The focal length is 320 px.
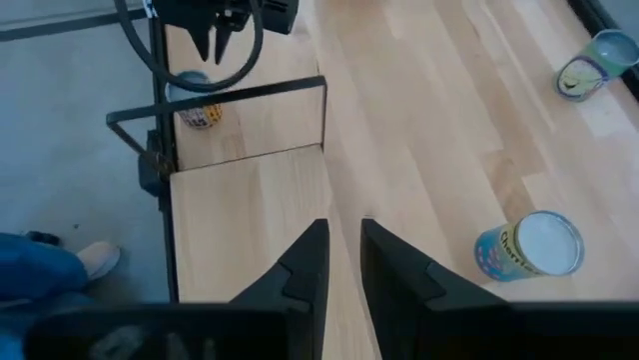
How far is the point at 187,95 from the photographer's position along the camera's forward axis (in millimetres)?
441

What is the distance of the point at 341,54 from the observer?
0.54 meters

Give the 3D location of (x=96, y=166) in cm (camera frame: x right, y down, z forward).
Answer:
(-93.1, -4.7, 132.8)

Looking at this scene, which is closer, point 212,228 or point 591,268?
point 212,228

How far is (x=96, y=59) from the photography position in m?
1.53

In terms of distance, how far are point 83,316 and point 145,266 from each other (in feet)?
4.44

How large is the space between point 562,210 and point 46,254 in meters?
1.25

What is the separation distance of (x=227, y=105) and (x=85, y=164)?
117.9cm

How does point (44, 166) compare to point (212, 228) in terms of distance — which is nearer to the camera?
point (212, 228)

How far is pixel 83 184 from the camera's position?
130.1cm

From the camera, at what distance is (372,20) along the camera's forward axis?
56.6cm

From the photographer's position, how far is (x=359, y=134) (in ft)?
1.59

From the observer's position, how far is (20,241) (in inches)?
33.58

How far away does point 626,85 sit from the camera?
1.708 feet

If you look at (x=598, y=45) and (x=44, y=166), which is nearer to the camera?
(x=598, y=45)

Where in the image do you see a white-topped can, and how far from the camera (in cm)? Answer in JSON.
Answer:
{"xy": [528, 245], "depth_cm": 33.2}

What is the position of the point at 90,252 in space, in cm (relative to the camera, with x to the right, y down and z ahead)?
(-81.5, 26.5, 113.1)

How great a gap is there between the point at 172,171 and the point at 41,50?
5.625 ft
